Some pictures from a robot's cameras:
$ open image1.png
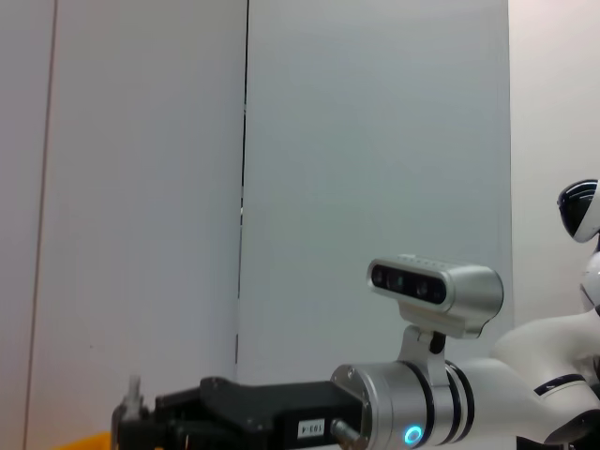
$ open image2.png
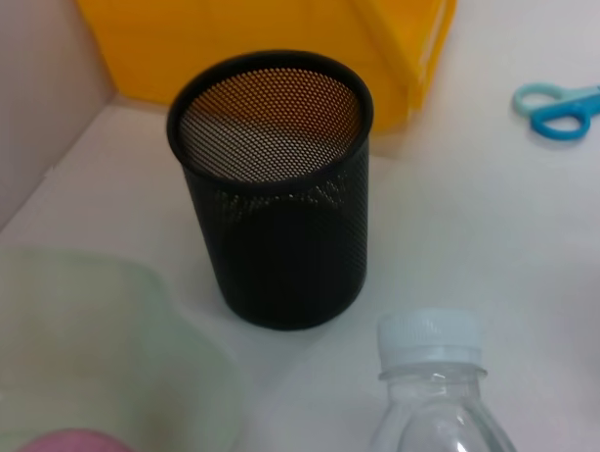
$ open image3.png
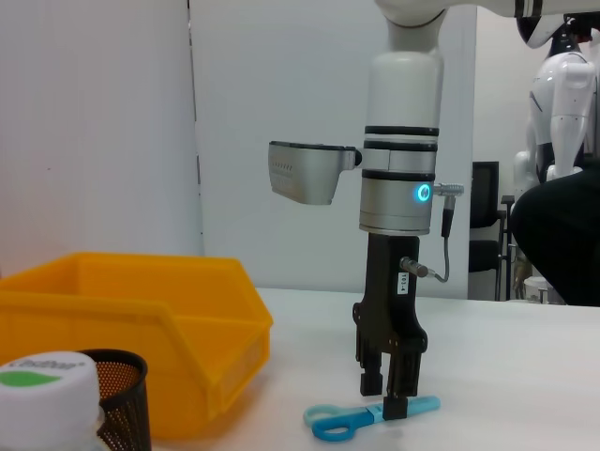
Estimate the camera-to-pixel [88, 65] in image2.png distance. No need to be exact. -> 39 centimeters
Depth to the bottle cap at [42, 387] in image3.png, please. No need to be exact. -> 17 centimeters
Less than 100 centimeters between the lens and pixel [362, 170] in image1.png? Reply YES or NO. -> YES
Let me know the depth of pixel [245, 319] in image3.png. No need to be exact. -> 55 centimeters
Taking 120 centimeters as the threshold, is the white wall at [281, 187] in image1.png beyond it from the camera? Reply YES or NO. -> NO
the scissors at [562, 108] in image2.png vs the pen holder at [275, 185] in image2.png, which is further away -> The scissors
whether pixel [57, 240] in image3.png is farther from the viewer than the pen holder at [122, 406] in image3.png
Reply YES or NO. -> YES
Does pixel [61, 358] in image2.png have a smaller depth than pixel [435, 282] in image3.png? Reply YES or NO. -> YES
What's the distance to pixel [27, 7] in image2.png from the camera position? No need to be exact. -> 33 centimeters
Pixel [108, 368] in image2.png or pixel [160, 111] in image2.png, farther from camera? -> Pixel [160, 111] in image2.png
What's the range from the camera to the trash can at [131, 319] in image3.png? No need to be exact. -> 44 centimeters
